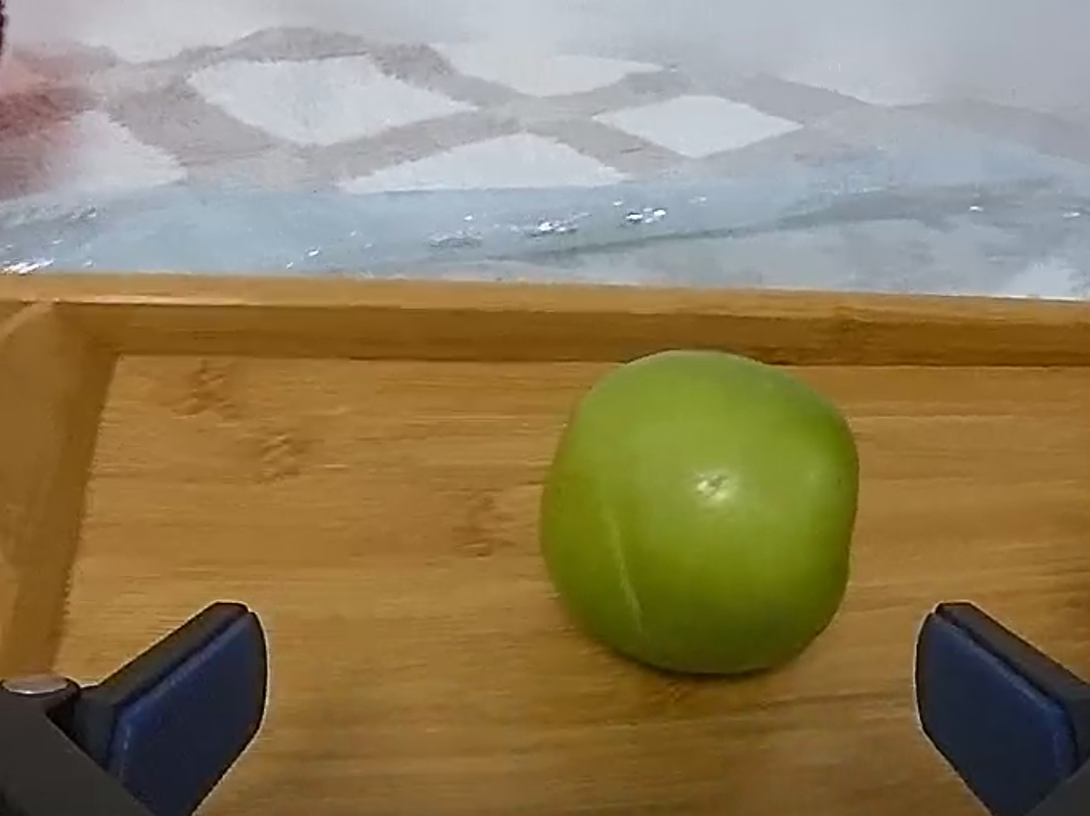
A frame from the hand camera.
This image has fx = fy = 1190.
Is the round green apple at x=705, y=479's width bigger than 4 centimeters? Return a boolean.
True
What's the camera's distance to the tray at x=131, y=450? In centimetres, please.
25.0
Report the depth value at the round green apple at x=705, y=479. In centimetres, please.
19.5
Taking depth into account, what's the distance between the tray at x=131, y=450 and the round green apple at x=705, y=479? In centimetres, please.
13.3
